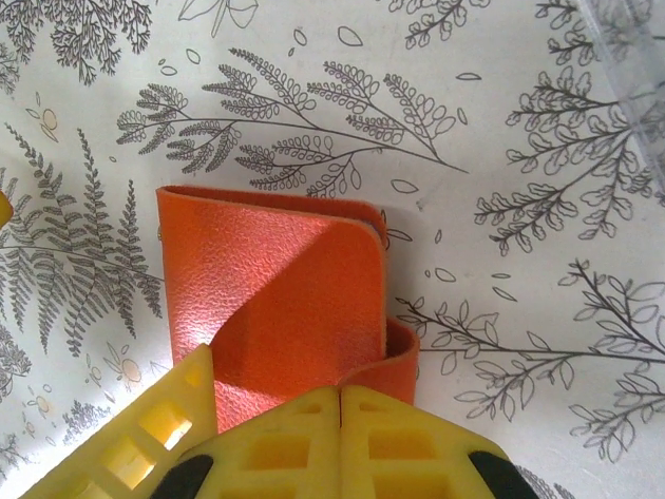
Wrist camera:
From the lens, the card holder @ (273,298) is about 10.9 centimetres away.
From the counter @ (500,187) to the card holder @ (273,298) it is 6.2 centimetres.
Measured from the camera, the counter @ (500,187) is 9.0 centimetres away.
Of the two, the point at (201,268) and the point at (597,246), the farther is the point at (201,268).
Seen from the camera, the point at (150,482) lies at a depth of 8.6 centimetres.
The depth at the point at (478,380) is 10.3 centimetres.
The depth at the point at (578,398) is 9.4 centimetres.
The range from the camera to the point at (75,460) is 8.3 centimetres.
